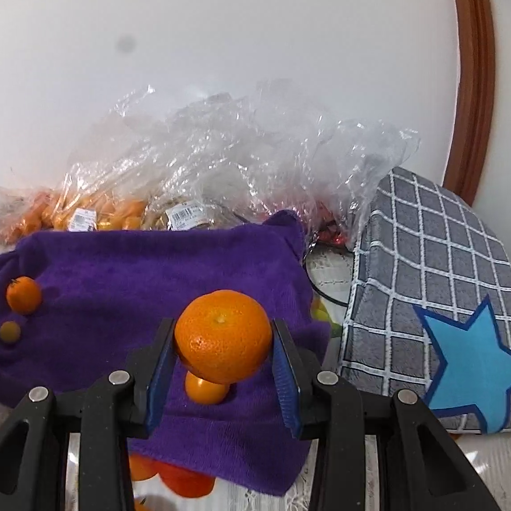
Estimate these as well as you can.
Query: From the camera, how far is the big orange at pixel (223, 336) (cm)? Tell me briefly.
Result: The depth is 9.9 centimetres.
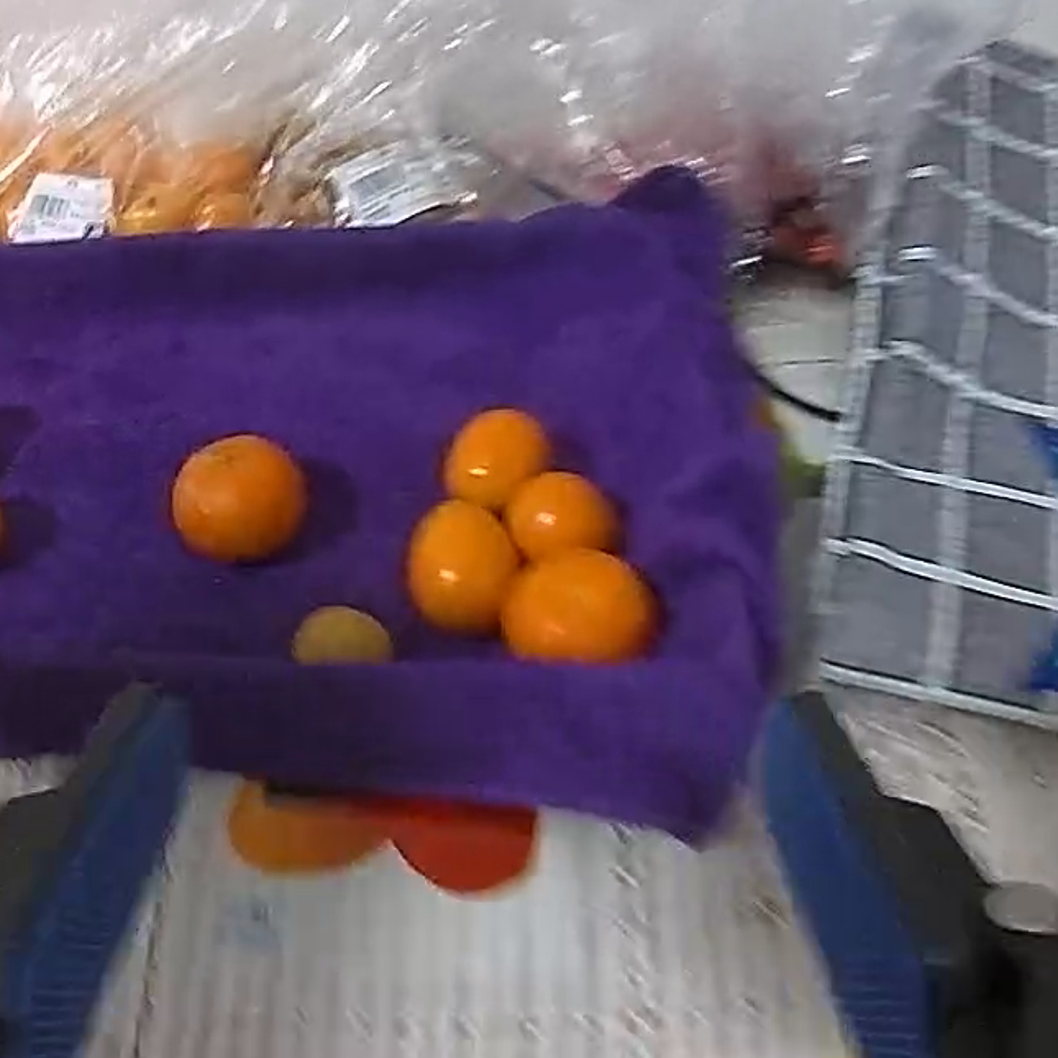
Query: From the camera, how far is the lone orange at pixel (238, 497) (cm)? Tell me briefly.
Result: The depth is 30.2 centimetres.
